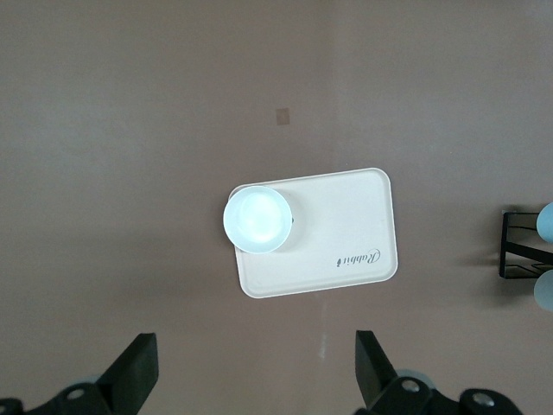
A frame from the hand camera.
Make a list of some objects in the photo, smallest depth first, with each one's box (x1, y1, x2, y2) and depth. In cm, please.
light blue bowl: [223, 185, 293, 254]; 61.8 cm
white rectangular tray: [231, 169, 397, 298]; 64.2 cm
black metal rack: [499, 212, 553, 279]; 65.2 cm

